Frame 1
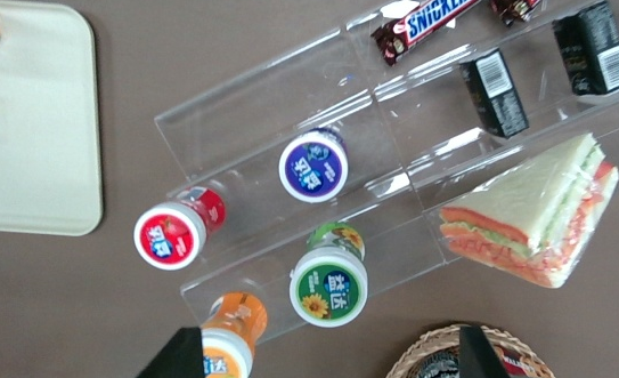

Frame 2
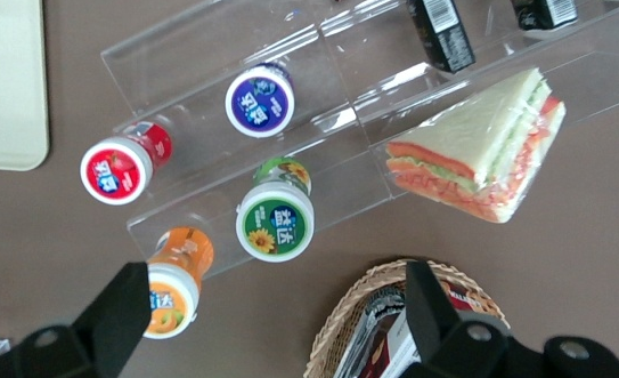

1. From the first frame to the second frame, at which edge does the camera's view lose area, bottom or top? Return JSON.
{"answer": "top"}
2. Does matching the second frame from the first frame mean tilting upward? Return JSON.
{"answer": "no"}
